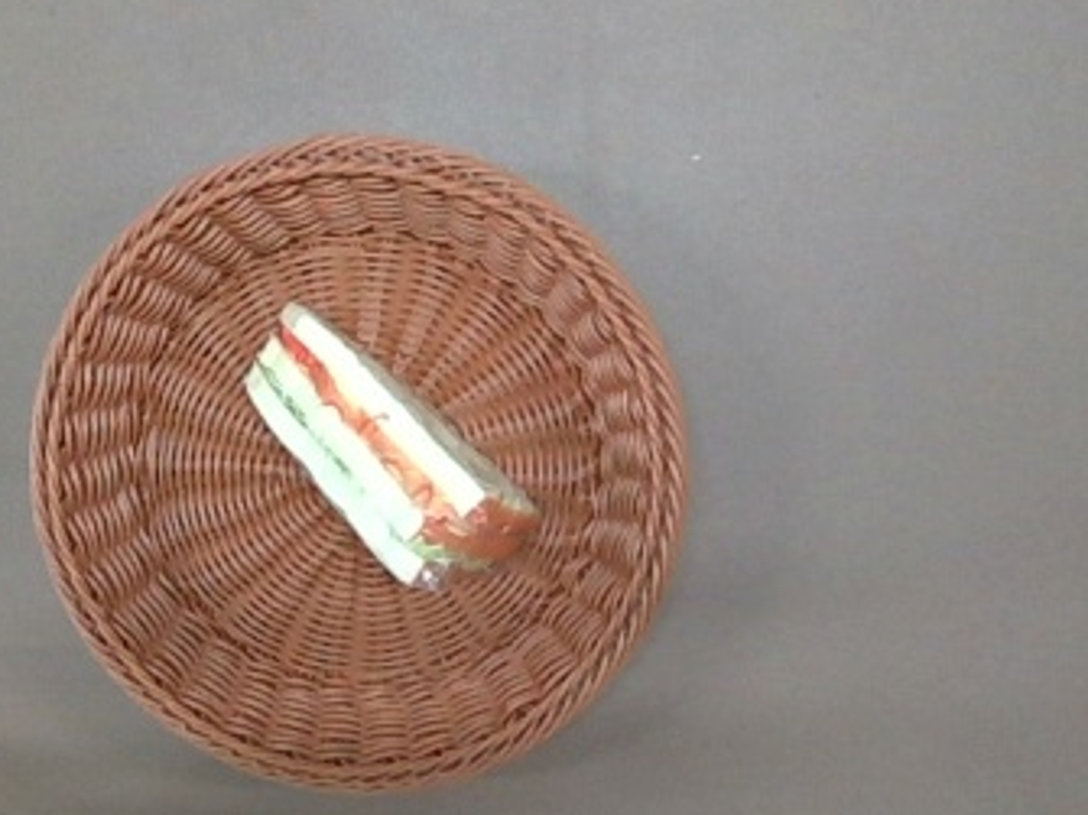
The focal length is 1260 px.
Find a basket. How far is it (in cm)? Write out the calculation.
Position in the image: (225, 595)
Endpoints: (127, 232), (593, 699)
Span in pixels = √((593 - 127)² + (699 - 232)²) = 660 px
Real span ≈ 29.3 cm
Depth = focal length · real span / span in pixels = 1260 · 29.3 / 660 = 55.9 cm
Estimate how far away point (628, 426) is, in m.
0.574
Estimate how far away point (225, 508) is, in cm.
60.9
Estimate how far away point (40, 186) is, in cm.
59.2
